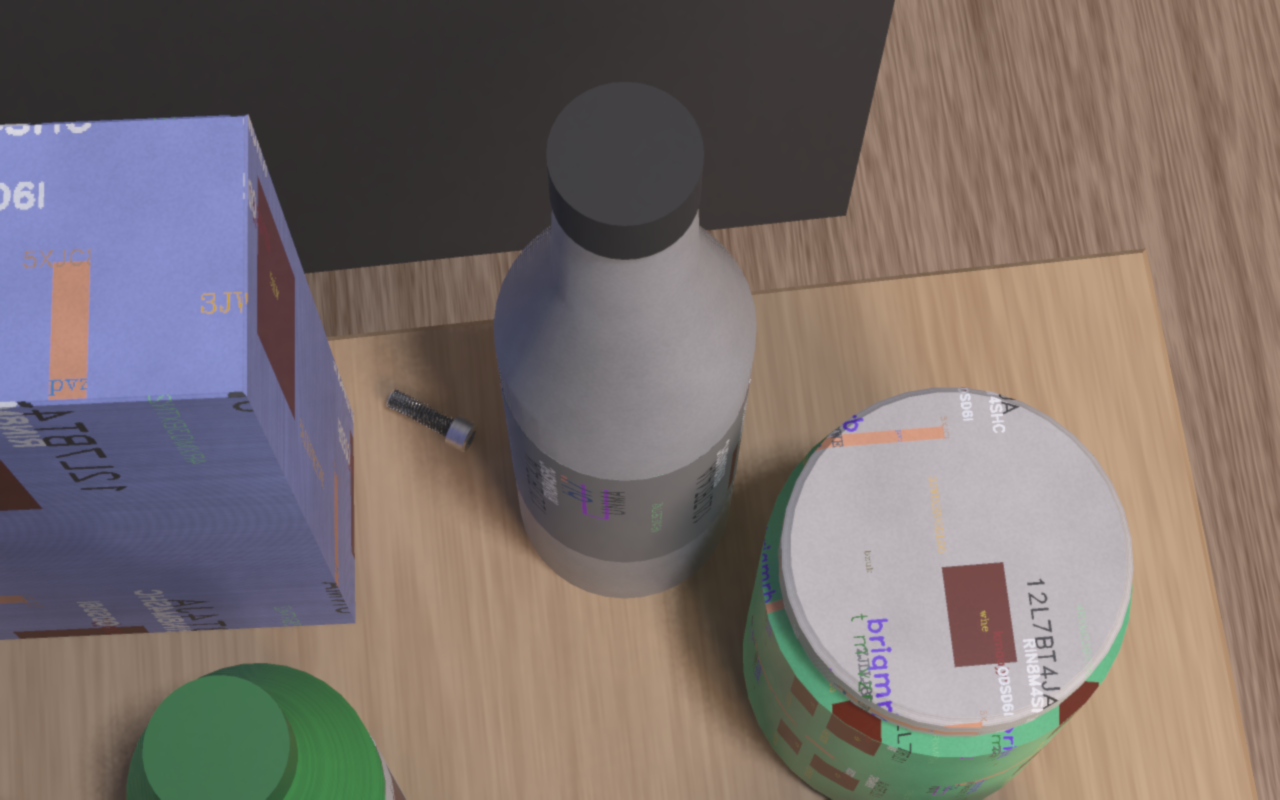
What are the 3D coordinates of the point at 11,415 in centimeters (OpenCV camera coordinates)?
(-12.6, 0.3, 46.5)

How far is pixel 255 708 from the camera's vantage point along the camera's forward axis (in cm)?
47.7

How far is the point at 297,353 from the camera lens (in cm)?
54.4

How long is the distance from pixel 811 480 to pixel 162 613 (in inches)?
7.64

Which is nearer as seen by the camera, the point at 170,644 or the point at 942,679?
the point at 942,679

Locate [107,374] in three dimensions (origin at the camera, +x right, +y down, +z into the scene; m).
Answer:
(-0.106, -0.005, 0.461)

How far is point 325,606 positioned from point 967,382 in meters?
0.195

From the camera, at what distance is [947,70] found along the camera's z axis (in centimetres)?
141.1

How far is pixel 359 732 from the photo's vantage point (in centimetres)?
52.1

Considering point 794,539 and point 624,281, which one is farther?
point 794,539

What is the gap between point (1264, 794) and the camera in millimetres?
1271

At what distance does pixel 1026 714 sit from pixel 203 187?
0.705ft

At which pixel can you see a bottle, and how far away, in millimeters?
[625, 352], 492 millimeters

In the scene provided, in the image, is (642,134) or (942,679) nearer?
(642,134)

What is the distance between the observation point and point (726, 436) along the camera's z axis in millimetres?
549

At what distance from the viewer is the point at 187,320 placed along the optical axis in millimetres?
465

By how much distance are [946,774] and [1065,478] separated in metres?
0.079

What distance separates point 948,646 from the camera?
52.4 cm
